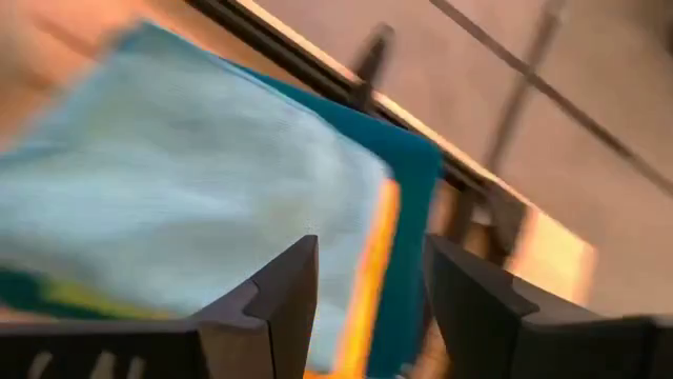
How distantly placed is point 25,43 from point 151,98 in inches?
6.06

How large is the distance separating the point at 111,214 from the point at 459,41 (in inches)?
64.25

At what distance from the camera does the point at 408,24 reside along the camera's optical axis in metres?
1.42

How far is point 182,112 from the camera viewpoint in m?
0.20

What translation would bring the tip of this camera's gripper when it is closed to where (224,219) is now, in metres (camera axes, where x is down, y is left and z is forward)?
(-0.002, 0.075, 0.082)

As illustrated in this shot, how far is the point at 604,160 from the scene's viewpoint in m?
1.71

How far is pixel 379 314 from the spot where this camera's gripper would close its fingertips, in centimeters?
20.1

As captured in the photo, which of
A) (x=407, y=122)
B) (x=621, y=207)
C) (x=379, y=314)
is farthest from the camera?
(x=621, y=207)

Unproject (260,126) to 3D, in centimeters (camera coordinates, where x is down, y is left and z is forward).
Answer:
(-3.9, 4.9, 21.0)

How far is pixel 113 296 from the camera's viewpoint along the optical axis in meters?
0.18

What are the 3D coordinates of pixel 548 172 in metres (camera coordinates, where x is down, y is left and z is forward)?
(-0.086, -0.954, 1.545)

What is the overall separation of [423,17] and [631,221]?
1.45 metres

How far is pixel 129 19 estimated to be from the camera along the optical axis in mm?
287

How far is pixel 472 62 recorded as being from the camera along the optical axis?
151.6 cm

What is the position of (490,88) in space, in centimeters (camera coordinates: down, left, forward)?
(-45.8, -67.8, 152.3)

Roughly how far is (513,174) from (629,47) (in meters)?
1.37

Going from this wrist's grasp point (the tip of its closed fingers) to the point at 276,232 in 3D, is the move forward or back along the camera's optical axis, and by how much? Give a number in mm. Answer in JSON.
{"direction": "forward", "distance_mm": 91}

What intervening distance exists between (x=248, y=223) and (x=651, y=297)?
216.6 centimetres

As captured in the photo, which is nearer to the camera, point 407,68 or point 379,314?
point 379,314

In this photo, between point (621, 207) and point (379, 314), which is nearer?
point (379, 314)

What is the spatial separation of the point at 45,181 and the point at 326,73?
227 mm

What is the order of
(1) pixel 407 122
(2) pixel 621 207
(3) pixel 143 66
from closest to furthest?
(3) pixel 143 66, (1) pixel 407 122, (2) pixel 621 207

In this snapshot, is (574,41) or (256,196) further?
(574,41)

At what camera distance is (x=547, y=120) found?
1619mm

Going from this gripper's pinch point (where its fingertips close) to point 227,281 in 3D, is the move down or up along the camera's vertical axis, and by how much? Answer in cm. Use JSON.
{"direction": "down", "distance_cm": 3.2}

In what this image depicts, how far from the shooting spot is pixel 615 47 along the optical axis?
196.3 centimetres

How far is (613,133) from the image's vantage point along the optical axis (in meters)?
1.79
